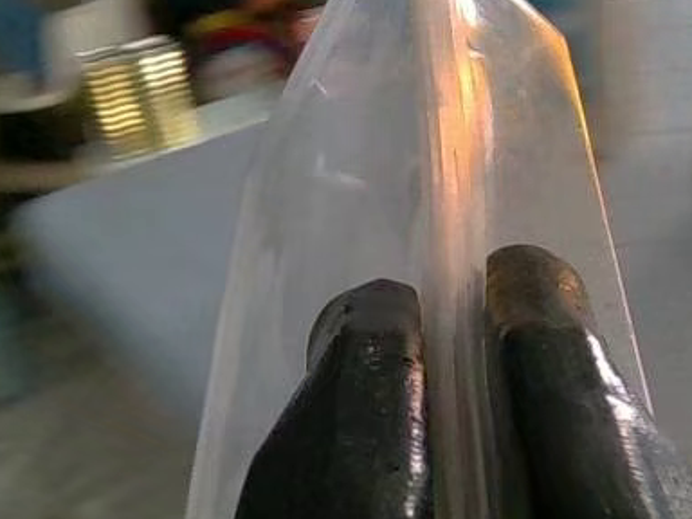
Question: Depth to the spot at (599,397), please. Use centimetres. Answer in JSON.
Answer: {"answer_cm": 6.3}

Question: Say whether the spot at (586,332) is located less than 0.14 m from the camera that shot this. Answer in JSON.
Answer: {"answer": true}

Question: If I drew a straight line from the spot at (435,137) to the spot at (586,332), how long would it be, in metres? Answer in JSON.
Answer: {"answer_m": 0.043}

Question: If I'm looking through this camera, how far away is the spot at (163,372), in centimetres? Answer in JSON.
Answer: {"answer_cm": 23.5}

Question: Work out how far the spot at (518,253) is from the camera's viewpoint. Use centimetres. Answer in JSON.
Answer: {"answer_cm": 8.9}

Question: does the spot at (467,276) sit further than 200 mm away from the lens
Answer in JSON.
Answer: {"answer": false}

